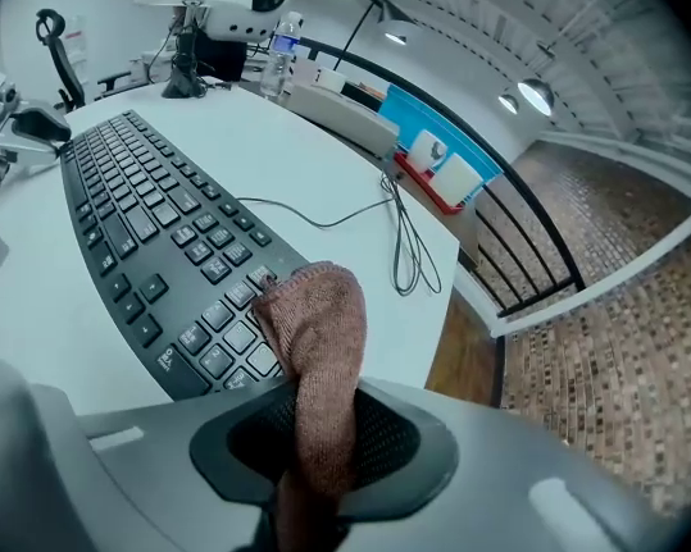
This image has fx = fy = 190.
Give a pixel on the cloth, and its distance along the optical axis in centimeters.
(321, 329), 9.9 cm

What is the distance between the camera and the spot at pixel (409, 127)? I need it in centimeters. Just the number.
48.0

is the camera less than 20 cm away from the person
person not found

